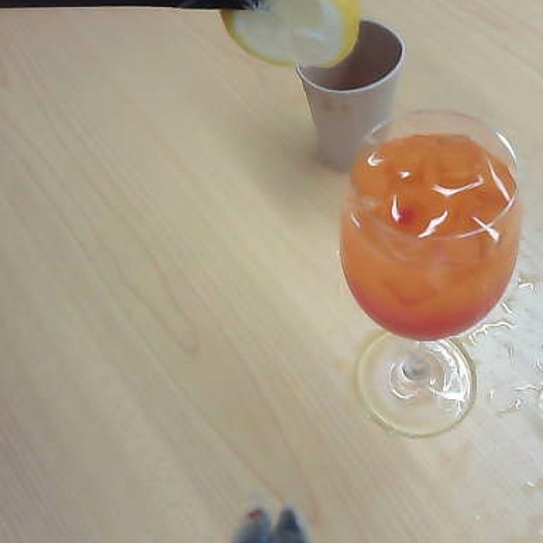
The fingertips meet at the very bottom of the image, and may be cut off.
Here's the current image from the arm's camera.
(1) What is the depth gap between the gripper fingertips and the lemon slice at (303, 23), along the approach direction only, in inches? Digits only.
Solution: 6
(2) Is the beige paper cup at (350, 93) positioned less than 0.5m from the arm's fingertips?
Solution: Yes.
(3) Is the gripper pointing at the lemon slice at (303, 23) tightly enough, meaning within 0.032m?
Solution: No.
